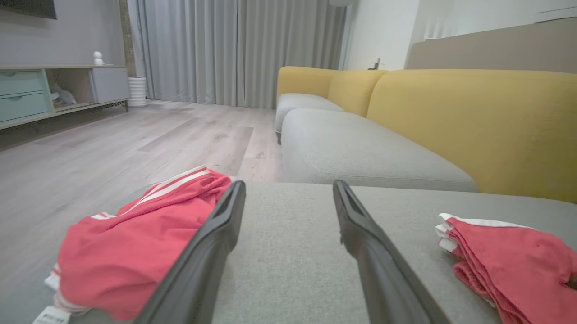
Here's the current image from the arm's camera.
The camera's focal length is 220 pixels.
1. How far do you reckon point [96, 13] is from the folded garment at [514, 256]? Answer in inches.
142.6 inches
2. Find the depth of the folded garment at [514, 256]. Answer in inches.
8.5 inches
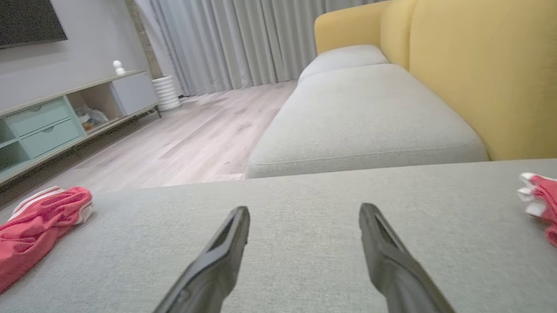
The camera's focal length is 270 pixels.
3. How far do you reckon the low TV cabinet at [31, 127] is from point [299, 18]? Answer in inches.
114.6 inches
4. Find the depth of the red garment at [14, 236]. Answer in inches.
14.8 inches
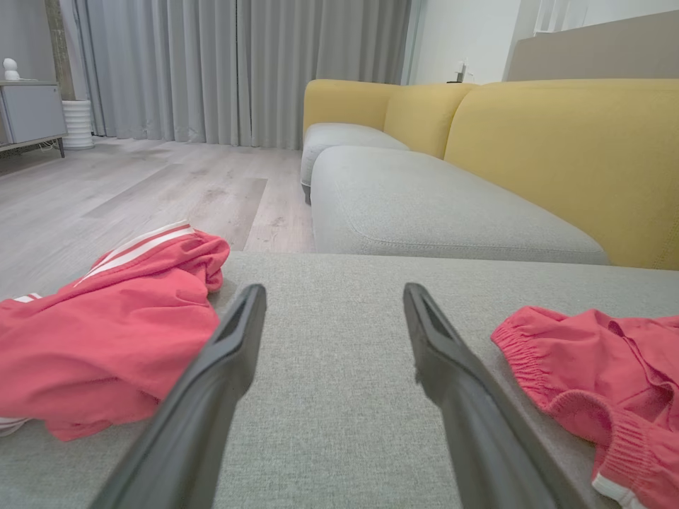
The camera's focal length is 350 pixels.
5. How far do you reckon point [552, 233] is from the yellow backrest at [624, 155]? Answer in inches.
9.6 inches
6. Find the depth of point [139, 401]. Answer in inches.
7.1 inches
